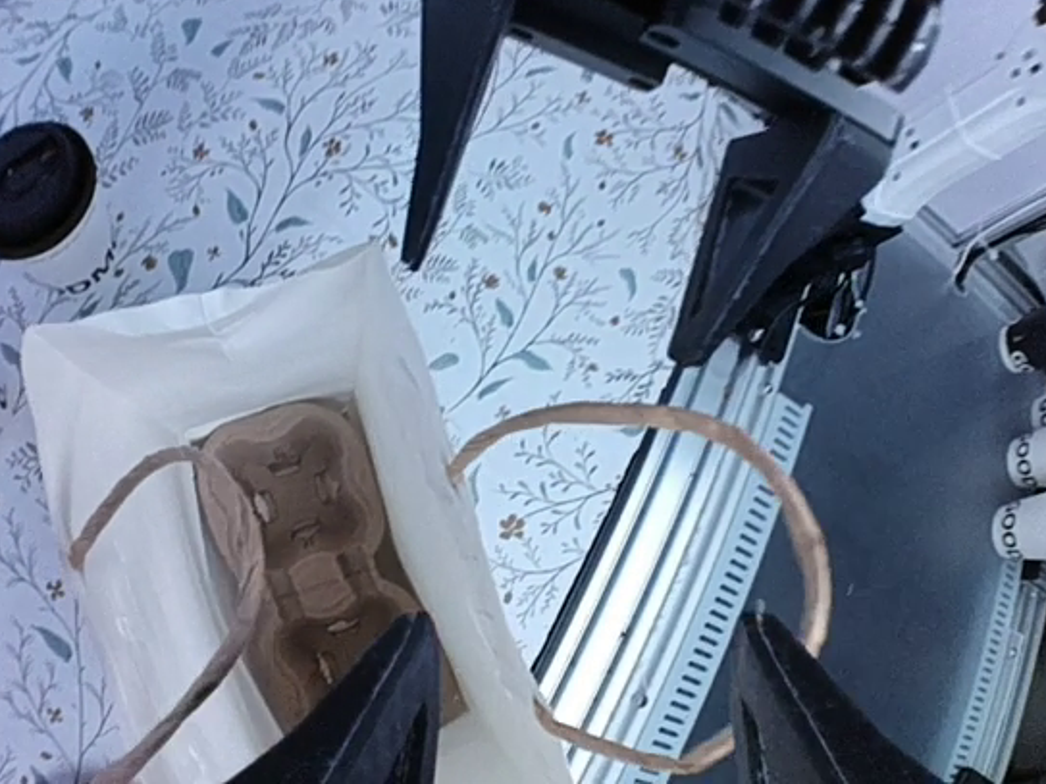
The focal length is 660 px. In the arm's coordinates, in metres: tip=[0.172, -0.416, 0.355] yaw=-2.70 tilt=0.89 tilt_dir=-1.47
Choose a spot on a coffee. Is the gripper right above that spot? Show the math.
Coffee: pixel (31, 191)
Where the gripper would land: (388, 574)
Gap right in the image ≈ -0.239 m
Gap up in the image ≈ 0.175 m
Image right, in the arm's axes = (cos(yaw), sin(yaw)) = (cos(-2.70), sin(-2.70)) = (-0.904, -0.427)
Image up, in the arm's axes = (-sin(yaw), cos(yaw)) = (0.427, -0.904)
Move = gap right * image right + gap up * image up = -0.239 * (-0.904, -0.427) + 0.175 * (0.427, -0.904) = (0.291, -0.056) m
New position = tip + move = (0.172, -0.416) + (0.291, -0.056) = (0.463, -0.472) m
Distance to move = sqrt(0.291^2 + (-0.056)^2) = 0.296 m
Lined up (within 0.02 m)? 0.296 >= 0.02, so no
